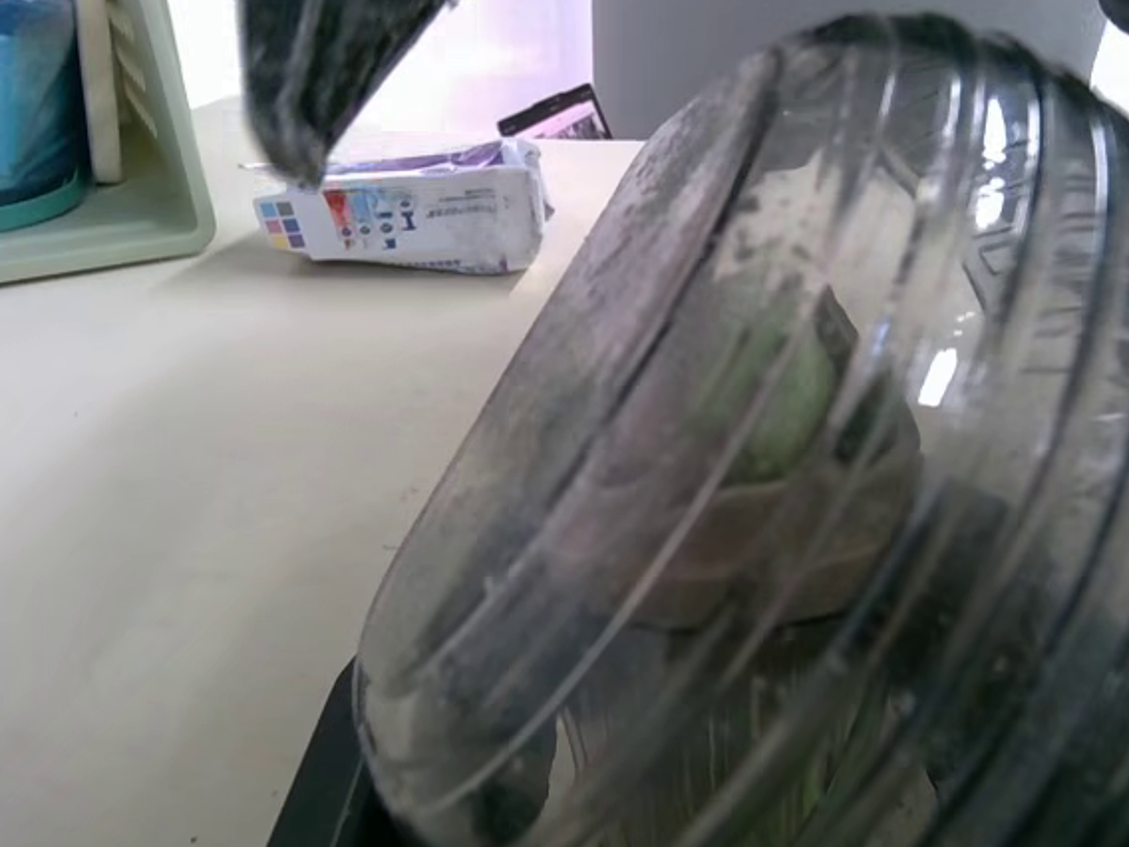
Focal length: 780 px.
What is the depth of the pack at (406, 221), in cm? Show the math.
Actual size ≈ 13.4 cm
Opposite edges: (273, 242), (546, 200)
Size in pixels = √((546 − 273)² + (242 − 200)²) = 276 px
Depth = focal length × actual size ÷ size in pixels = 780 × 13.4 ÷ 276 = 37.9 cm
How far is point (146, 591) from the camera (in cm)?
19.8
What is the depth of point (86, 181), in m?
0.444
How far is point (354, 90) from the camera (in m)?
0.064
